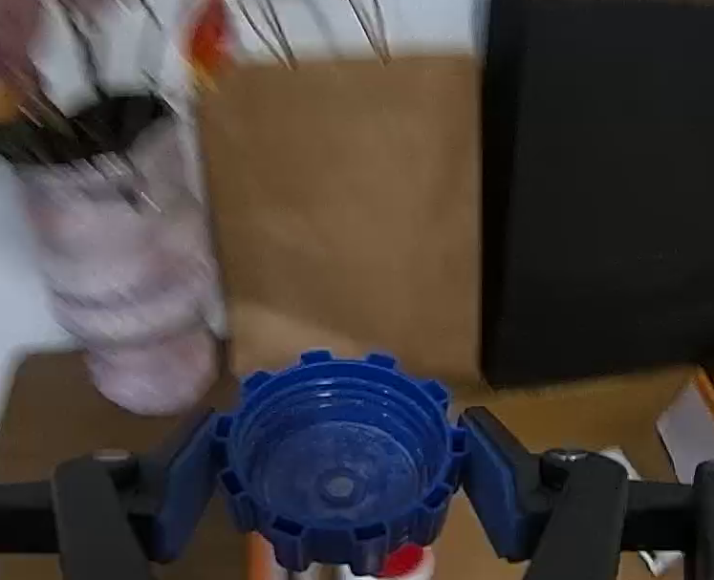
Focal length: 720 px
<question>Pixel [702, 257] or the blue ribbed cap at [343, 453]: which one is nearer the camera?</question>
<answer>Between pixel [702, 257] and the blue ribbed cap at [343, 453], the lens is nearest to the blue ribbed cap at [343, 453].</answer>
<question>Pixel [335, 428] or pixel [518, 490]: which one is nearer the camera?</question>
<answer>Between pixel [335, 428] and pixel [518, 490], the lens is nearest to pixel [518, 490].</answer>
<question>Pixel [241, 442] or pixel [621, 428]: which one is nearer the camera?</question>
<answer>Between pixel [241, 442] and pixel [621, 428], the lens is nearest to pixel [241, 442].</answer>
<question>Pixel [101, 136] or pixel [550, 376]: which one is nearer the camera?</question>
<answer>Between pixel [101, 136] and pixel [550, 376], the lens is nearest to pixel [101, 136].</answer>
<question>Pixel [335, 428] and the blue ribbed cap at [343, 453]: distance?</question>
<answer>Taking depth into account, pixel [335, 428] and the blue ribbed cap at [343, 453] are 7 mm apart.</answer>
